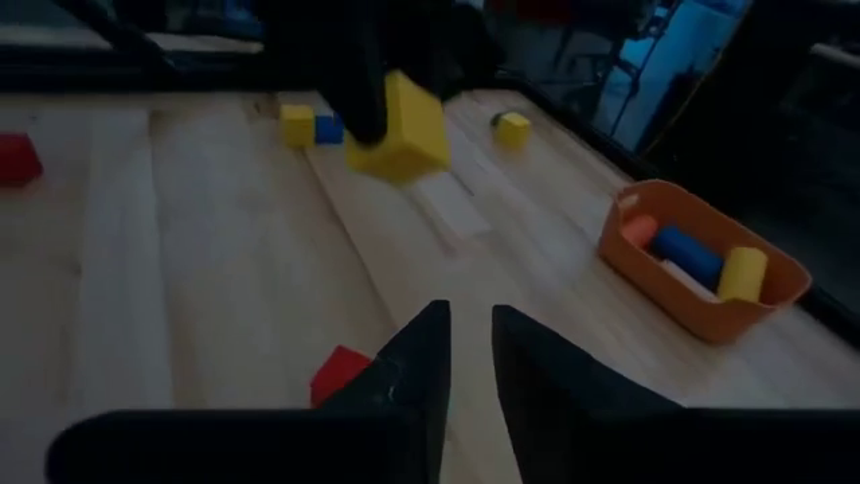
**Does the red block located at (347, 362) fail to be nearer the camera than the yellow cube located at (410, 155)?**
Yes

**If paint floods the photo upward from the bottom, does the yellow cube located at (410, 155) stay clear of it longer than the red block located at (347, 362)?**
Yes

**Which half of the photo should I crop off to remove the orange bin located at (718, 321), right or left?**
Right

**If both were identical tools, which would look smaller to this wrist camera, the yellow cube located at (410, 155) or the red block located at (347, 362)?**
The red block

